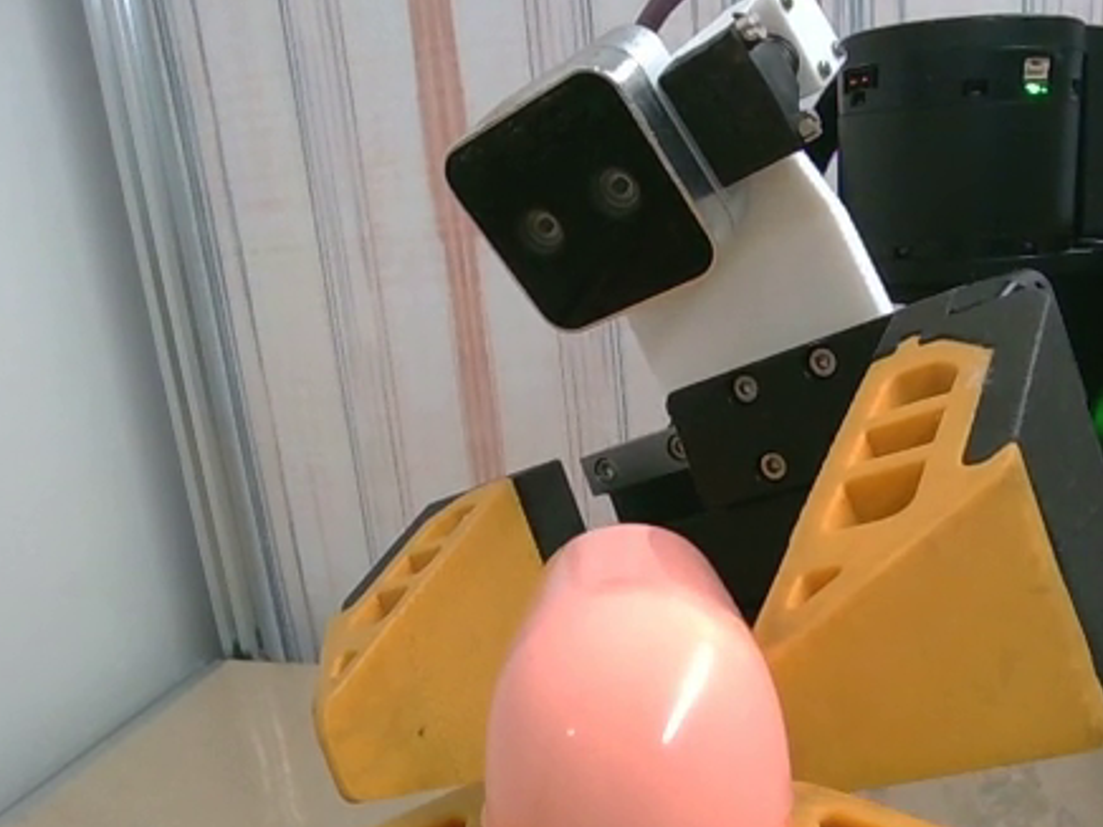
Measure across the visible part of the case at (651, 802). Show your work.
Real span ≈ 2.0 cm
Edge pixels: (484, 805), (790, 801)
Span in pixels = √((790 - 484)² + (805 - 801)²) = 306 px
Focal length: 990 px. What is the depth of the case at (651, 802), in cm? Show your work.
Depth = focal length · real span / span in pixels = 990 · 2.0 / 306 = 6.5 cm
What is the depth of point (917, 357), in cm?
13.6
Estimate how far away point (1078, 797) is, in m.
0.567
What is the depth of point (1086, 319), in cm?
24.9
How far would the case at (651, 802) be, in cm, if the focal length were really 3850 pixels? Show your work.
Depth = focal length · real span / span in pixels = 3850 · 2.0 / 306 = 25.2 cm
